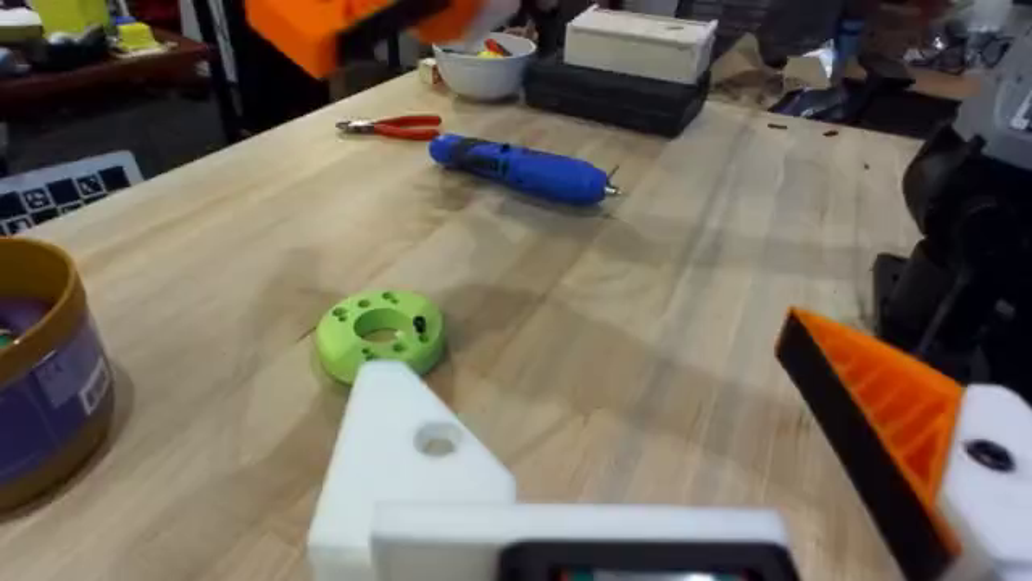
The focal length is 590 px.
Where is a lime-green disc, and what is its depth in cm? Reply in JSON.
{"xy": [382, 330], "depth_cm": 43.1}
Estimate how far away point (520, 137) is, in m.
0.762
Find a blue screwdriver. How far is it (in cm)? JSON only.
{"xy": [516, 167], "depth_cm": 60.8}
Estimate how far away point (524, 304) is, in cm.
47.1
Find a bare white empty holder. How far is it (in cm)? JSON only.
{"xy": [408, 473], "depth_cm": 12.3}
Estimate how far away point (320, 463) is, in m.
0.339
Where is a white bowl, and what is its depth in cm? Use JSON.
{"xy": [482, 65], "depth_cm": 80.5}
